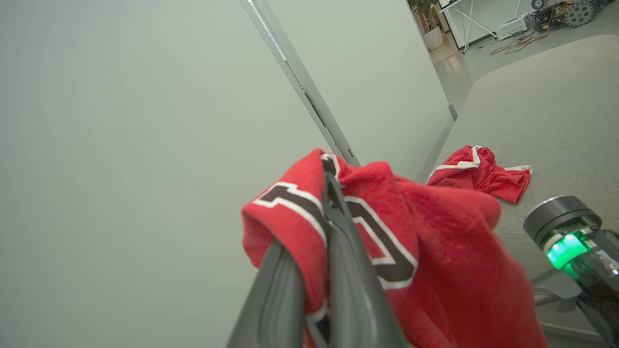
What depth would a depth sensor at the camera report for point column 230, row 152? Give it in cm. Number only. 57.9
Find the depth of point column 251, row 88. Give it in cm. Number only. 63.9
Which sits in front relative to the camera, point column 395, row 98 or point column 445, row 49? point column 395, row 98
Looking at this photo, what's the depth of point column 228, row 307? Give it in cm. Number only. 52.4
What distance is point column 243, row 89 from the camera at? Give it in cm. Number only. 62.5
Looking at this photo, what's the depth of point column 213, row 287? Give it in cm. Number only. 51.1
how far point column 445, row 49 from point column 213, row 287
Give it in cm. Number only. 534.5
